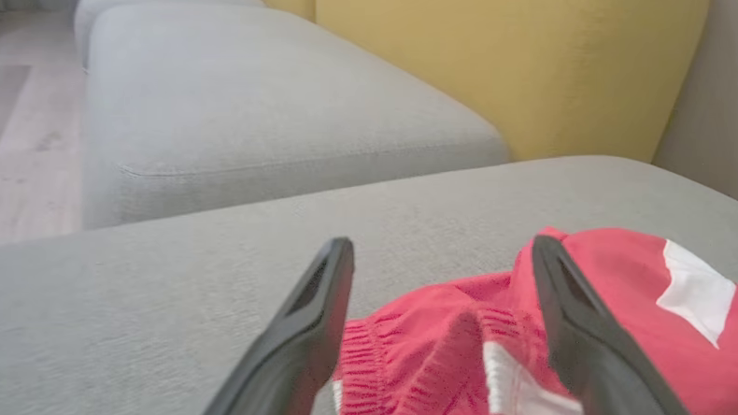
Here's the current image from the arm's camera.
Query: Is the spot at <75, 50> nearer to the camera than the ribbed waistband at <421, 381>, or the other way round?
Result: ribbed waistband at <421, 381>
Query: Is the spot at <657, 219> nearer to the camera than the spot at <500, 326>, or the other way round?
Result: spot at <500, 326>
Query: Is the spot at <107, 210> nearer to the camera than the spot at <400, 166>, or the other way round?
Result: spot at <107, 210>
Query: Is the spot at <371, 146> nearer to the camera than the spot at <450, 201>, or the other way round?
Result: spot at <450, 201>
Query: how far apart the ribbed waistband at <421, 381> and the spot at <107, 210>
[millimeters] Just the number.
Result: 463
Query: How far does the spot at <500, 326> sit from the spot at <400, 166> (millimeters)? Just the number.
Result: 482
